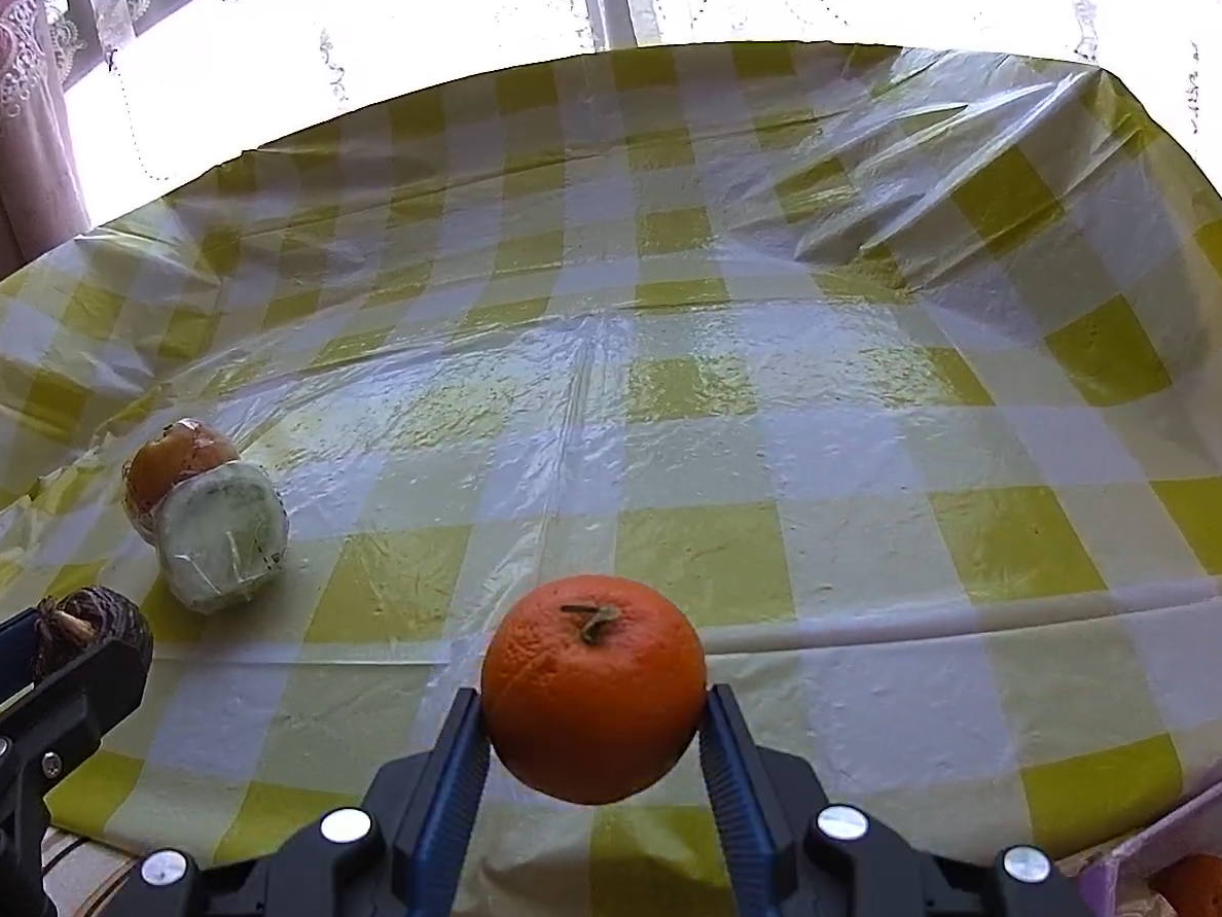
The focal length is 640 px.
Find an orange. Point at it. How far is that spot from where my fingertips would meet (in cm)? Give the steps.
Where the fingertips would meet: at (602, 725), depth ≈ 12.9 cm
Orange: at (597, 673), depth ≈ 10.3 cm
Forward = object depth - fingertip depth = 10.3 - 12.9 = -2.6 cm
Right of the fingertips ≈ -0.1 cm
Down from the fingertips ≈ -1.6 cm
Straight-line distance = √(forward² + right² + down²) = √((-2.6)² + (-0.1)² + (-1.6)²) = 3.1 cm
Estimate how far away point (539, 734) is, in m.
0.103
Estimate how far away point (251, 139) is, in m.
0.532
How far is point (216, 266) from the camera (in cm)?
52.2
